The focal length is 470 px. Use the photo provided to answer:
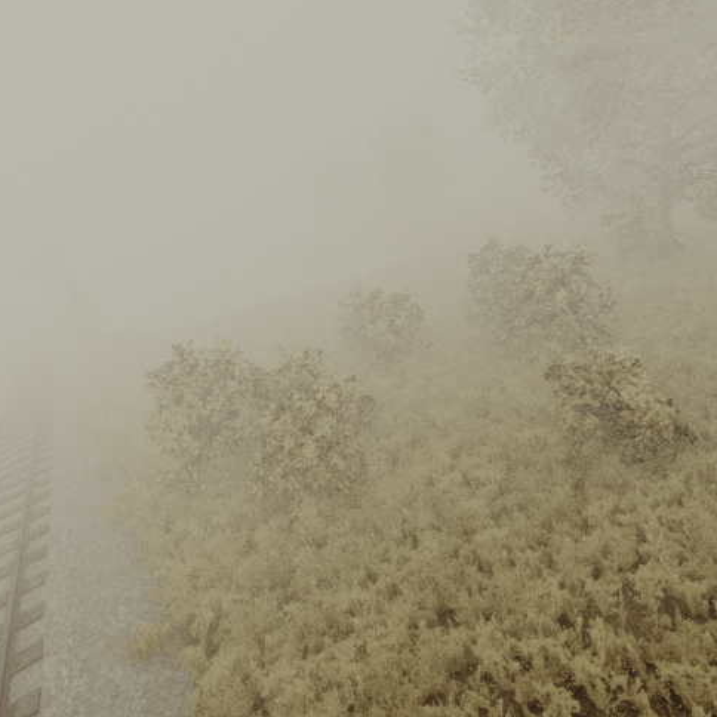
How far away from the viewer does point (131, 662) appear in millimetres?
7180

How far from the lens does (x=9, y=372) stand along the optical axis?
3410 centimetres

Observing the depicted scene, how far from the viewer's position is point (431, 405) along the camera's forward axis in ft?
42.3

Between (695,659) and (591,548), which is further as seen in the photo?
(591,548)

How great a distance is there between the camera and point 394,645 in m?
6.34

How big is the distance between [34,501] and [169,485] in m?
3.74

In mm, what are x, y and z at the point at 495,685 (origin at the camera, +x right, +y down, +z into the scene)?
(1632, 3892, 6203)

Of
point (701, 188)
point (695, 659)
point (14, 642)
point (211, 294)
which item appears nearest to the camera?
point (695, 659)

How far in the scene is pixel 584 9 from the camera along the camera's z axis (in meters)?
13.3

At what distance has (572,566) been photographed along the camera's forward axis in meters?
6.98

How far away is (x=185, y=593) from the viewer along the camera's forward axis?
8504 millimetres

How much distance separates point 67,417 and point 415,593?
17.6 meters

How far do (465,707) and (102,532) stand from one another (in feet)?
27.4

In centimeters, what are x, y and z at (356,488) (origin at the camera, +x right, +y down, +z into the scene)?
(-7, 259, 999)

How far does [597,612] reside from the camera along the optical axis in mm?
6761

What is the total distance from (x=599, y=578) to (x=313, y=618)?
13.5ft

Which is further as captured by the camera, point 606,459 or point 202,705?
point 606,459

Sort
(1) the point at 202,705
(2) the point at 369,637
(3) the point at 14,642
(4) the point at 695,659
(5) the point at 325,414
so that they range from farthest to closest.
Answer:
(5) the point at 325,414 > (3) the point at 14,642 > (2) the point at 369,637 > (1) the point at 202,705 > (4) the point at 695,659

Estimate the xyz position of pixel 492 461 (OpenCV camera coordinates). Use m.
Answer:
(2.68, 2.02, 9.96)

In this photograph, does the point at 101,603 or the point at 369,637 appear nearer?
the point at 369,637

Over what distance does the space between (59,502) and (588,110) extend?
67.4ft
